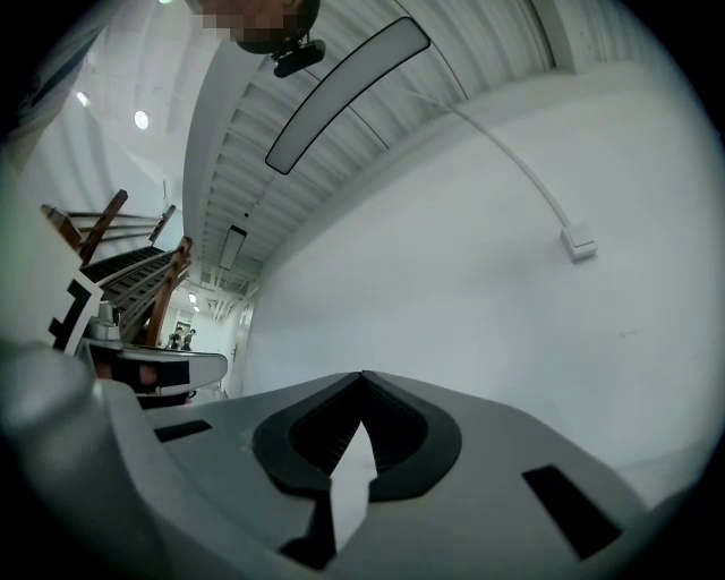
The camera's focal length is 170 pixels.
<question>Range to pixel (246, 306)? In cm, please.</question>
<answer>292.5 cm</answer>
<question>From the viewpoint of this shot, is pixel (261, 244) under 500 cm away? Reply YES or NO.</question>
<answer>YES</answer>
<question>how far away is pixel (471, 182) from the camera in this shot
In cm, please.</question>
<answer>54.0 cm</answer>
